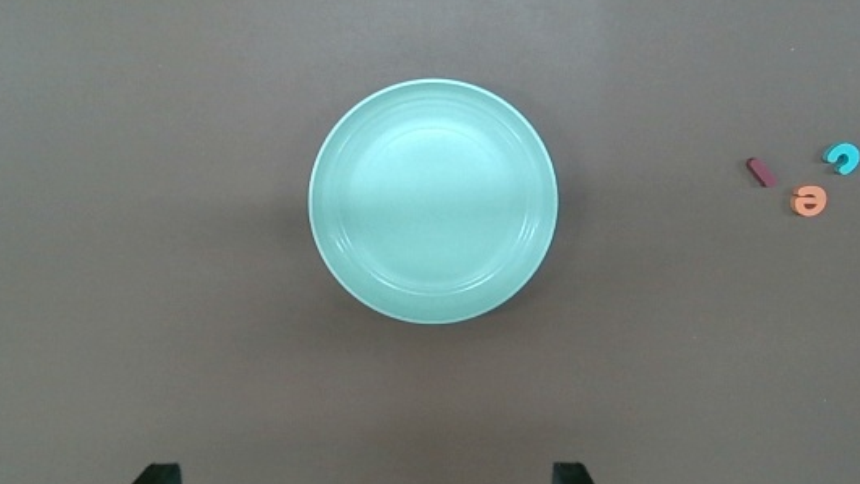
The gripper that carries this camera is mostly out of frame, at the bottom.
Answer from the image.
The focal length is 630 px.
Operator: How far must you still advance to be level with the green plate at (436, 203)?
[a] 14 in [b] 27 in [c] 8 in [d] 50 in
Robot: a
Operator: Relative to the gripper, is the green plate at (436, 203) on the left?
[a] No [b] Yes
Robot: a
